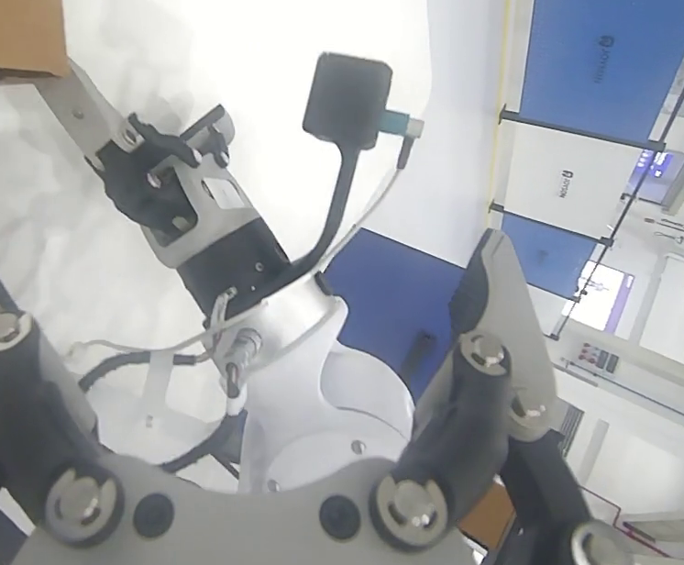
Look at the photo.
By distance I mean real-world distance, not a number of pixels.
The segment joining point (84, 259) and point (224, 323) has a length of 14 centimetres.
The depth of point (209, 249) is 22 centimetres.
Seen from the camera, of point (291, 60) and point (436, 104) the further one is point (436, 104).
